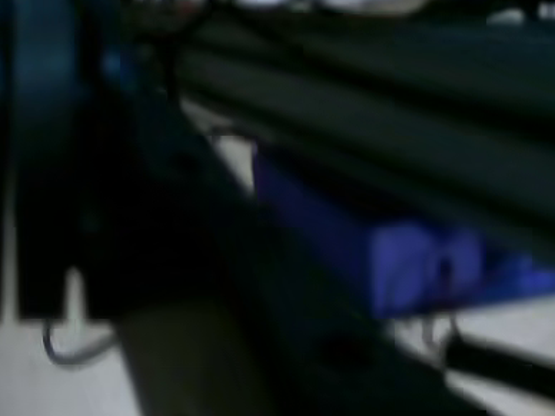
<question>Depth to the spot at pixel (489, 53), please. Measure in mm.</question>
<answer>About 275 mm from the camera.</answer>
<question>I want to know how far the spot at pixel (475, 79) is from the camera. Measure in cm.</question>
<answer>Somewhere near 27.1 cm.</answer>
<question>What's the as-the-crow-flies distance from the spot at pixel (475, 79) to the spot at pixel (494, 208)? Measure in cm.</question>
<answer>4.1 cm</answer>
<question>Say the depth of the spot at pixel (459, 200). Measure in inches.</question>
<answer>Maybe 11.0 in.</answer>
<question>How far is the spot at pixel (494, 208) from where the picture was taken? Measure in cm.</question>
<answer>It's 26.7 cm away.</answer>
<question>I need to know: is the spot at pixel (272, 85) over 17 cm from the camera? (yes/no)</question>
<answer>yes</answer>
